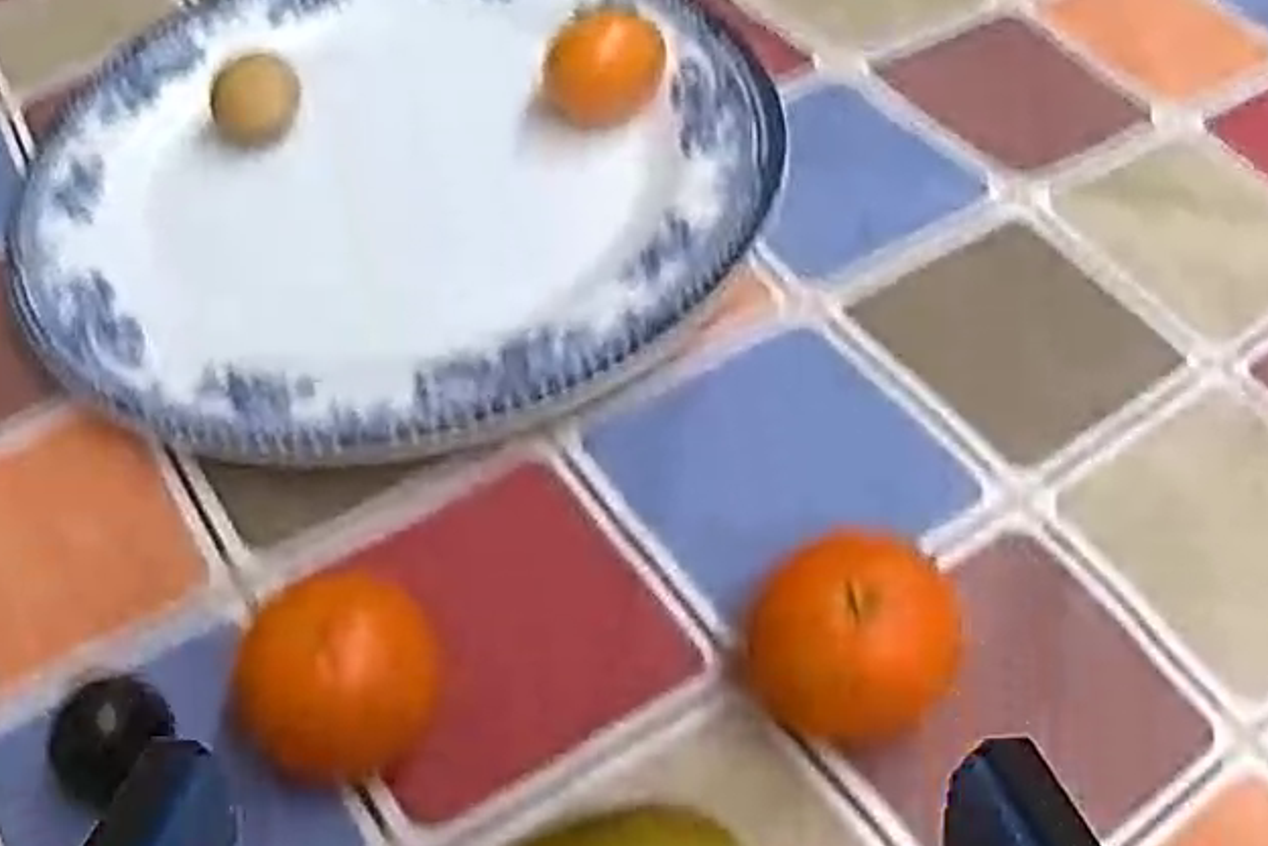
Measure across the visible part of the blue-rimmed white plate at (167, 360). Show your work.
Actual size ≈ 21.5 cm
Opposite edges: (8, 301), (779, 108)
Apparent size = sqrt((779 - 8)^2 + (301 - 108)^2) = 795 px
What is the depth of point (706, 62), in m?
0.353
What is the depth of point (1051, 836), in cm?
9.4
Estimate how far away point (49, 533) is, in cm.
27.4
